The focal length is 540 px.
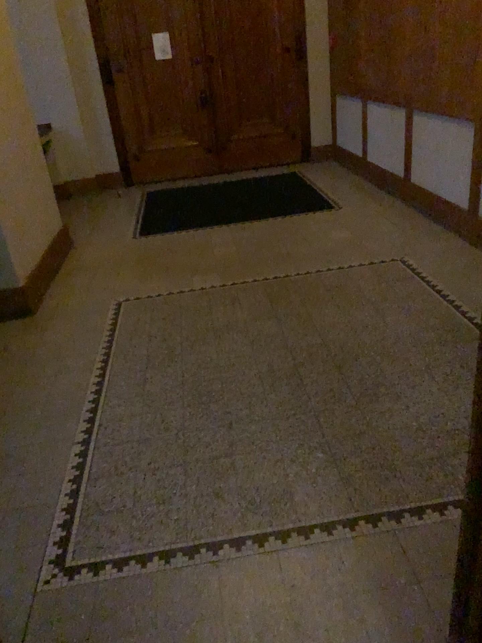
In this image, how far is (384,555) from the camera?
172 cm

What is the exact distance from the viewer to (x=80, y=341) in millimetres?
3342

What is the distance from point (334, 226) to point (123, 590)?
3747 mm

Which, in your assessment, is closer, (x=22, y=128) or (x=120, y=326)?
(x=120, y=326)

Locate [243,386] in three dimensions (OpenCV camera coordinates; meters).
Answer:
(0.02, 0.36, 2.69)

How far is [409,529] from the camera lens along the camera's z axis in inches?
70.5

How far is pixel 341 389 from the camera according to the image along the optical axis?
257 cm

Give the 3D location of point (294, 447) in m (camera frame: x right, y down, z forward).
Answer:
(0.22, 0.55, 2.24)

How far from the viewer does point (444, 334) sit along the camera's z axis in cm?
294

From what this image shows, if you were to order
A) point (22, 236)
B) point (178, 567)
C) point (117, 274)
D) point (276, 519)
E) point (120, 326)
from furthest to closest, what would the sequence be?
point (117, 274)
point (22, 236)
point (120, 326)
point (276, 519)
point (178, 567)

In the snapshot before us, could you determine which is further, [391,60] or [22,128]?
[391,60]

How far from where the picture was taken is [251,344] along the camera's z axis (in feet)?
10.1

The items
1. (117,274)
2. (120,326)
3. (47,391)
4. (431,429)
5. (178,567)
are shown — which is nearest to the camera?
(178,567)

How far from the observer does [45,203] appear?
4281 millimetres

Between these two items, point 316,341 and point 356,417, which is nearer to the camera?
point 356,417

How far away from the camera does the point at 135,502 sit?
205 centimetres

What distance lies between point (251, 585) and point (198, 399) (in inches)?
42.6

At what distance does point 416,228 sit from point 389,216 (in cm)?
43

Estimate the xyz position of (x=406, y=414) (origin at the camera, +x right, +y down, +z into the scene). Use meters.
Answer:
(0.73, 0.44, 2.34)

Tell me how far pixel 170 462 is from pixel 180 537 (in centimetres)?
41

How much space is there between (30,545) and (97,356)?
1358 mm

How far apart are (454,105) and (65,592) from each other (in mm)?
3989

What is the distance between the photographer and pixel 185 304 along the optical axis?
367 centimetres
